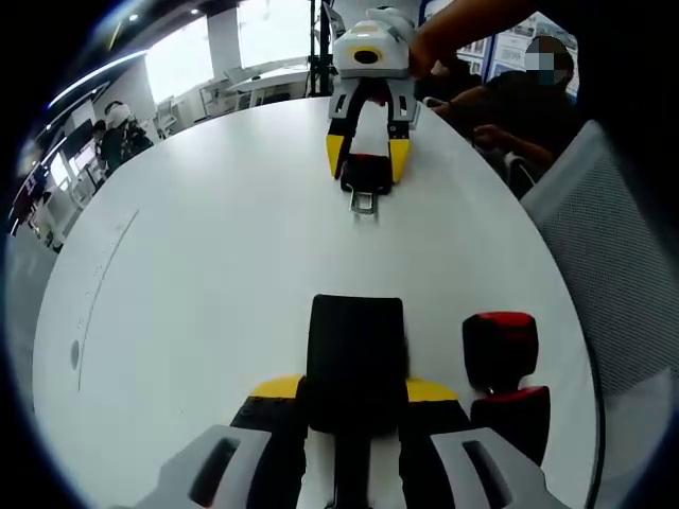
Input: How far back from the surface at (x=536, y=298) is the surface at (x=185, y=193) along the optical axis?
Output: 8.0 cm
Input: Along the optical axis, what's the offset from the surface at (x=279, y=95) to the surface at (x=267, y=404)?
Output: -151.5 cm
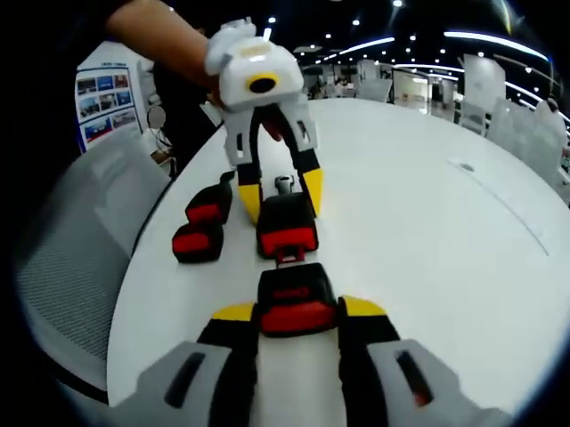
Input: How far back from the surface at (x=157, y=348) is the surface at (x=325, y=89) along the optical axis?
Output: 422.2 cm
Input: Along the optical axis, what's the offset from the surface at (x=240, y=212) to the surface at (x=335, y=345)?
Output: -13.1 cm
